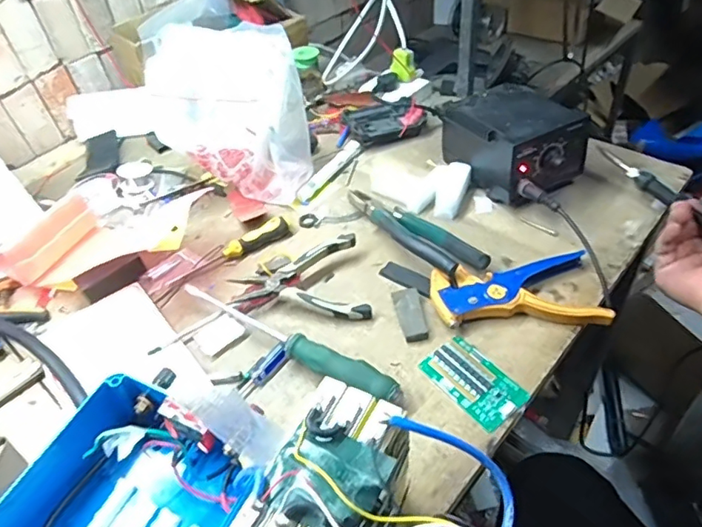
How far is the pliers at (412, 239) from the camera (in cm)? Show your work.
Edges: (349, 191), (484, 270)
Actual size across the view ≈ 17.8 cm
Size in pixels = √((484 − 349)² + (270 − 191)²) = 156 px
Focal length ≈ 540 px
Depth = focal length × actual size / size in pixels = 540 × 17.8 / 156 = 61.6 cm
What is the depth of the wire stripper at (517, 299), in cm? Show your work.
Edges: (436, 311), (612, 309)
Actual size across the view ≈ 17.7 cm
Size in pixels = √((612 − 436)² + (311 − 309)²) = 176 px
Depth = focal length × actual size / size in pixels = 540 × 17.7 / 176 = 54.3 cm
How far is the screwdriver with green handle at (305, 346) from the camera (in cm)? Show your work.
Edges: (187, 292), (400, 385)
Actual size across the view ≈ 22.7 cm
Size in pixels = √((400 − 187)² + (385 − 292)²) = 232 px
Depth = focal length × actual size / size in pixels = 540 × 22.7 / 232 = 52.8 cm
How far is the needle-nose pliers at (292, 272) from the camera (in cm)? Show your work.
Edges: (230, 280), (371, 318)
Actual size across the view ≈ 15.6 cm
Size in pixels = √((371 − 230)² + (318 − 280)²) = 146 px
Depth = focal length × actual size / size in pixels = 540 × 15.6 / 146 = 57.7 cm
